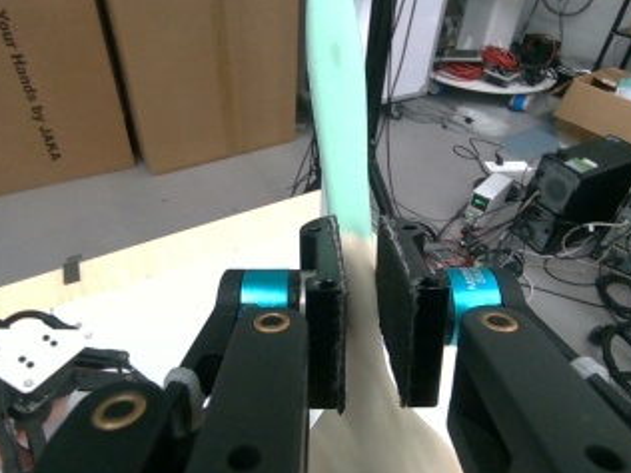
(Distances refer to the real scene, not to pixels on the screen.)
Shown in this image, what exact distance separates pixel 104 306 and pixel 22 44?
4.541ft

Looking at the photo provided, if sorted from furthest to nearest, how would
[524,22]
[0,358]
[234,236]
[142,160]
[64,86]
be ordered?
[524,22]
[142,160]
[64,86]
[234,236]
[0,358]

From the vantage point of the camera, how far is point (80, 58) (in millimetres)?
1587

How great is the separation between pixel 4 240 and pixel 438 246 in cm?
158.2

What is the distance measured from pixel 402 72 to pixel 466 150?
596mm

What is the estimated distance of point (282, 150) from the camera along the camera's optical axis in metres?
2.139

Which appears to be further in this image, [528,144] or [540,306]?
[528,144]

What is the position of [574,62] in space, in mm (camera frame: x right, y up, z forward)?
(1636, 1099, 2733)

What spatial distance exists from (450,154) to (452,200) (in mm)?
396

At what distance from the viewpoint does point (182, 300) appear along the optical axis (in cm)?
57.1

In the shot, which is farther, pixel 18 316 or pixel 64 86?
pixel 64 86

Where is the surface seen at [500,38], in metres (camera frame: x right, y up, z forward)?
(1.105, 1.182, 2.586)

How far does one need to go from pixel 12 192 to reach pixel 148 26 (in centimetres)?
87.5

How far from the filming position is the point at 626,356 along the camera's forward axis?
123.7cm

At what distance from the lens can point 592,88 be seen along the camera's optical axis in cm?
214.6

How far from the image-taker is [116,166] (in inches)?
74.90

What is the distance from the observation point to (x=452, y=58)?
2.557 m

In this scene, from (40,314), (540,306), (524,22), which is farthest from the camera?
(524,22)

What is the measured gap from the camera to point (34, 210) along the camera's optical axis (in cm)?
169.0

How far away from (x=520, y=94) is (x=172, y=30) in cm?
194.4

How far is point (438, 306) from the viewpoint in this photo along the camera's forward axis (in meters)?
0.078

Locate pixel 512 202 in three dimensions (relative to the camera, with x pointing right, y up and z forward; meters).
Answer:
(0.795, 0.137, 1.752)

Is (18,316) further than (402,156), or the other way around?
(402,156)
